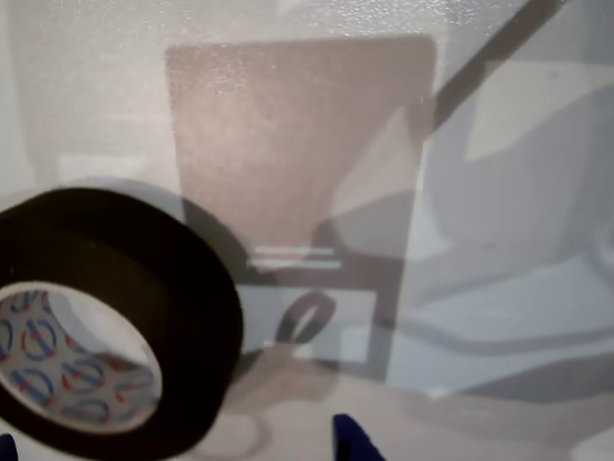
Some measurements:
Q1. What's the range from the camera to the spot at pixel (x=73, y=118)?
1. 12.1 centimeters
2. 21.5 centimeters
A1. 1.

Q2. Give me the range from the camera to the spot at pixel (x=590, y=211).
1. 16.3 centimeters
2. 11.4 centimeters
A2. 2.

Q3. Camera distance of the spot at pixel (x=503, y=206)?
1. 23.8 centimeters
2. 48.8 centimeters
3. 5.7 centimeters
4. 11.6 centimeters
A3. 4.

Q4. Range to the spot at pixel (x=568, y=62)?
1. 20.7 centimeters
2. 9.6 centimeters
3. 44.6 centimeters
A4. 2.

Q5. i need the depth for the spot at pixel (x=276, y=2)
1. 9.9 centimeters
2. 3.1 centimeters
3. 1.7 centimeters
4. 5.5 centimeters
A5. 1.

Q6. Can you tell how far the spot at pixel (x=16, y=59) is from the camera?
1. 7.6 centimeters
2. 5.1 centimeters
3. 11.4 centimeters
4. 3.4 centimeters
A6. 3.

